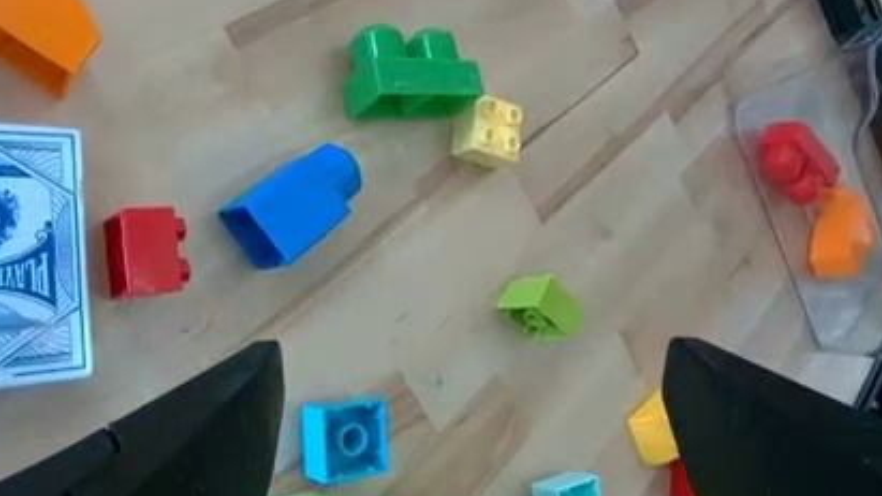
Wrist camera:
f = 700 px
Q1. If a robot misplaced the blue brick at (x=288, y=202) onto the small red brick at (x=144, y=250)'s location, which direction in the image fixes it, right or left?
A1. Right.

Q2. Suppose the image is cut down the middle and the two halves trade places. Would the blue brick at (x=288, y=202) then sit in the left-hand half?
A2. No.

Q3. After a horizontal flip (left swapped with right), which half of the image would the small red brick at (x=144, y=250) be in, left or right?
A3. Right.

